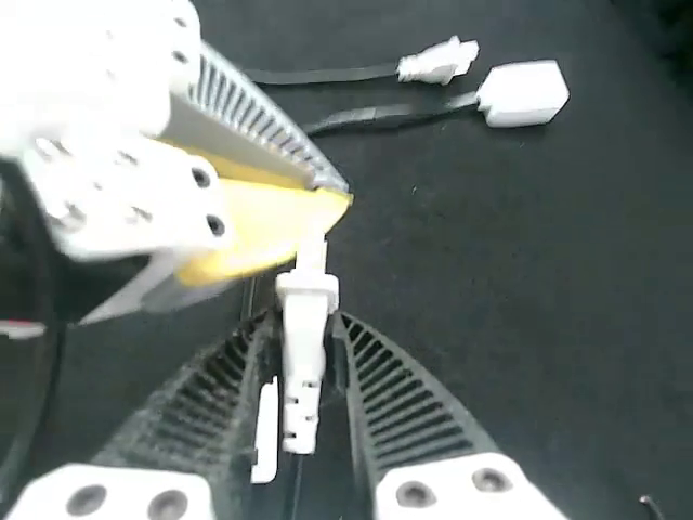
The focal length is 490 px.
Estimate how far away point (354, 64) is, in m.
0.324
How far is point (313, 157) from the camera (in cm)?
15.3
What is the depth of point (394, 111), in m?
0.316
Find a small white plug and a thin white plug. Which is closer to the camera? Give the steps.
Small white plug: pixel (521, 94), depth ≈ 32.3 cm
Thin white plug: pixel (306, 291), depth ≈ 12.1 cm
Compare the depths: 12.1 < 32.3
Closer to the camera: thin white plug
